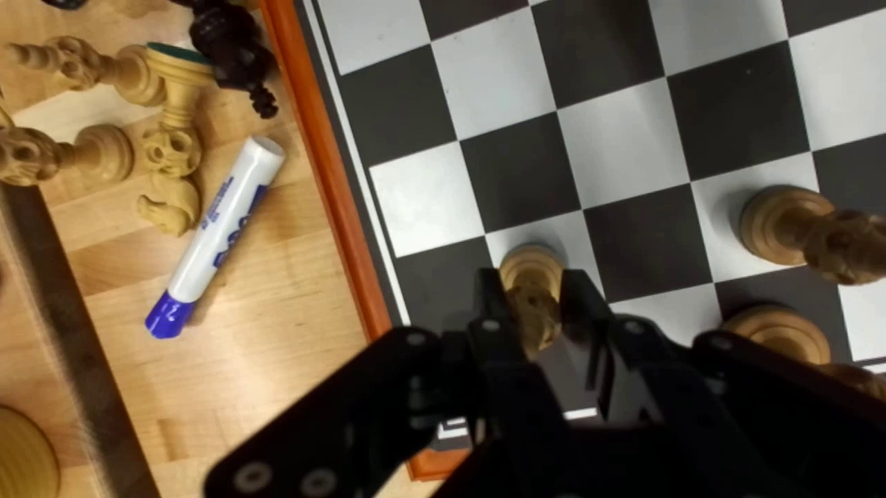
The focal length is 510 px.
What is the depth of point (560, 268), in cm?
19.4
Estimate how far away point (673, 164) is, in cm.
19.6
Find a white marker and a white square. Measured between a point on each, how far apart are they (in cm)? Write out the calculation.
White marker: pixel (221, 220), depth ≈ 24.4 cm
White square: pixel (725, 256), depth ≈ 19.9 cm
Offset across the image ≈ 21.7 cm
Depth offset = 24.4 - 19.9 = 4.5 cm
Distance = √(offset across the image² + depth offset²) = √(21.7² + 4.5²) = 22.2 cm
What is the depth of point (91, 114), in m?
0.266
